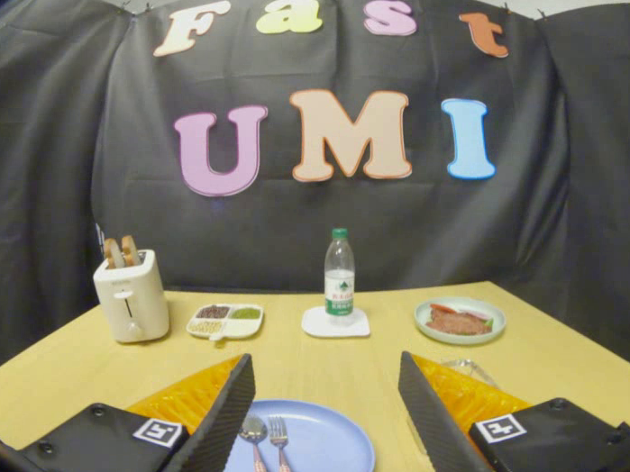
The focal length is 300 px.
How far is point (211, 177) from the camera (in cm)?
81.2
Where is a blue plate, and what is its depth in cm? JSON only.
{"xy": [334, 456], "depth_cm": 24.8}
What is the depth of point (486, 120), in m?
0.81
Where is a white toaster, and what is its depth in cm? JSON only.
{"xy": [132, 297], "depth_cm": 45.2}
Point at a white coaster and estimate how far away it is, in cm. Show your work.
Location: (335, 325)
Opposite edges: (301, 322), (369, 322)
Apparent size = 369 - 301 = 68 px
True size ~ 14.4 cm
Depth = focal length * true size / apparent size = 300 * 14.4 / 68 = 63.5 cm
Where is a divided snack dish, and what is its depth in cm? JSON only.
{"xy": [223, 321], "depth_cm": 58.4}
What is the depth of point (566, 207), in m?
0.84
